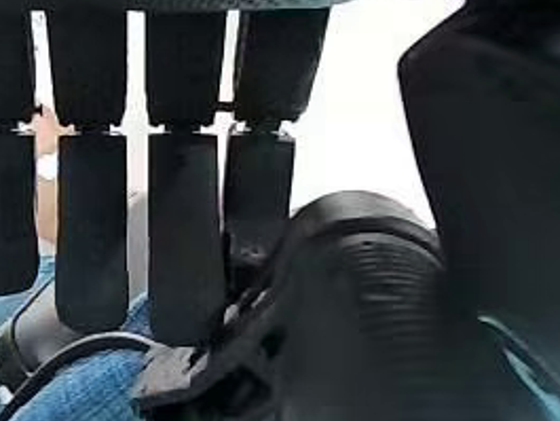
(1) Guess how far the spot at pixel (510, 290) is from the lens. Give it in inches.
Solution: Around 2.7 in
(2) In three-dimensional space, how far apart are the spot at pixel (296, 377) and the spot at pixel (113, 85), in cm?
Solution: Around 7.1 cm
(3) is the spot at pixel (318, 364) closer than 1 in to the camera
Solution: No
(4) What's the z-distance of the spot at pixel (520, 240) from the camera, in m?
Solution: Around 0.068 m
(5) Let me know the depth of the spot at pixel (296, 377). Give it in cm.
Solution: Around 6.4 cm
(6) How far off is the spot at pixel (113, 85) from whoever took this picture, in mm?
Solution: Around 114 mm
